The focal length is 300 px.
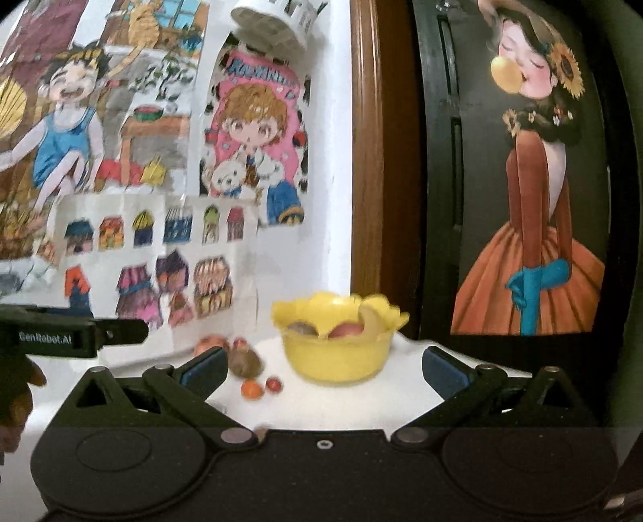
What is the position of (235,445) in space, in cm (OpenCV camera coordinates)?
(-1.8, 3.4, 5.1)

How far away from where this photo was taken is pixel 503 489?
3.5 cm

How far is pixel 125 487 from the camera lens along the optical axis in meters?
0.033

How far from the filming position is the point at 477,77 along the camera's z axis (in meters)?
0.685

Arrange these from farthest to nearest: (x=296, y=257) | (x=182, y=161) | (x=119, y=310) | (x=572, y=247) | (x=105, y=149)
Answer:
1. (x=572, y=247)
2. (x=296, y=257)
3. (x=182, y=161)
4. (x=119, y=310)
5. (x=105, y=149)

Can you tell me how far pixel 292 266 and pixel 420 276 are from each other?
0.398m

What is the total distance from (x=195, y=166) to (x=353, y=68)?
1.521ft

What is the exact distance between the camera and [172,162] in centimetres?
42.0

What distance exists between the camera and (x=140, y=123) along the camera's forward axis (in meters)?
0.362

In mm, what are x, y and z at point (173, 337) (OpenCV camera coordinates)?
(-253, 102, 455)

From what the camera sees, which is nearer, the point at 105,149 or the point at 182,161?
the point at 105,149

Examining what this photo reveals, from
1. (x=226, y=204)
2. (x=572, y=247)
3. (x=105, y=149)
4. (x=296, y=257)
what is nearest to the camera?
(x=105, y=149)

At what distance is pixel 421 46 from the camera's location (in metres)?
0.694

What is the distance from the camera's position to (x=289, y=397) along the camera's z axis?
42.0 cm

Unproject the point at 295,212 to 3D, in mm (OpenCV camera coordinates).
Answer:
(-61, -140, 649)

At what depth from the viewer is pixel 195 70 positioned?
40.2cm

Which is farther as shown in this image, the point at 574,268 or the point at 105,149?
the point at 574,268

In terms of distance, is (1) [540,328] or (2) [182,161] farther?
(1) [540,328]

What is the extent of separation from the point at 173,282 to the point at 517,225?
893 mm

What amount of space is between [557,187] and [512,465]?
3.319 feet

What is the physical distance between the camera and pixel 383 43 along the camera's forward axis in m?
0.580

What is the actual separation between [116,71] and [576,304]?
1342mm

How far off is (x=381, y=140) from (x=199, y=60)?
42.2 cm
